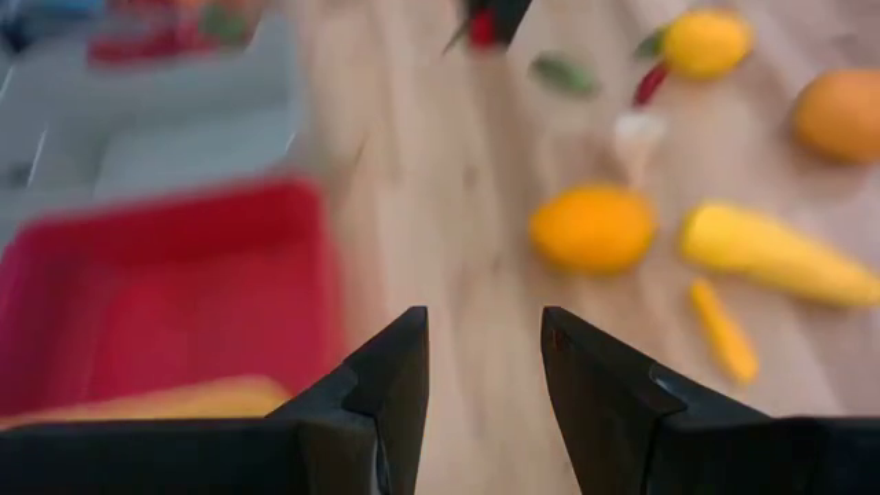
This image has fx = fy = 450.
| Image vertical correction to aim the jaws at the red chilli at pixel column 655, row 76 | up |
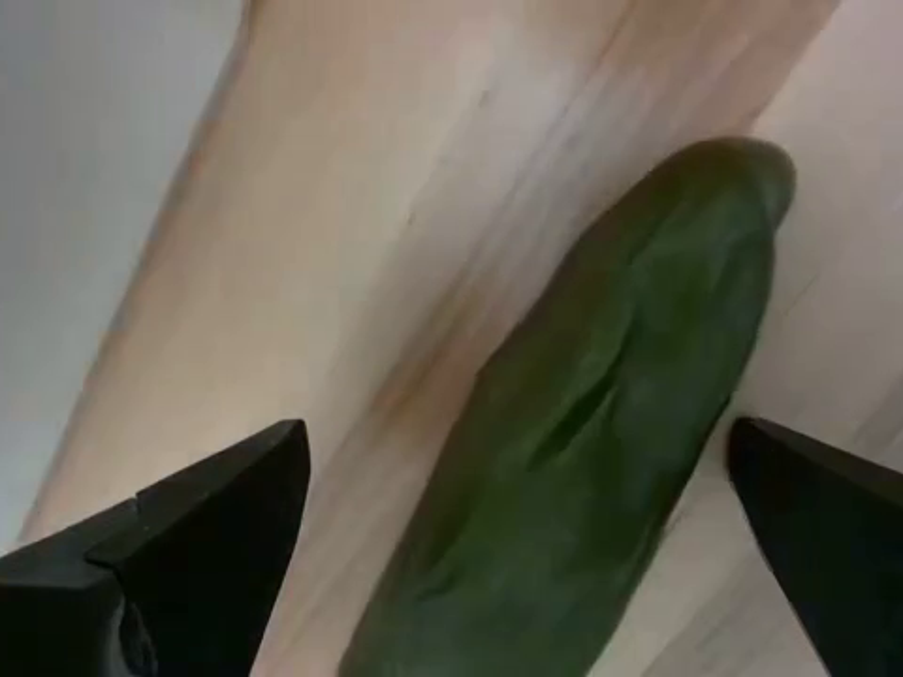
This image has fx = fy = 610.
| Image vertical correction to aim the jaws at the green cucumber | up |
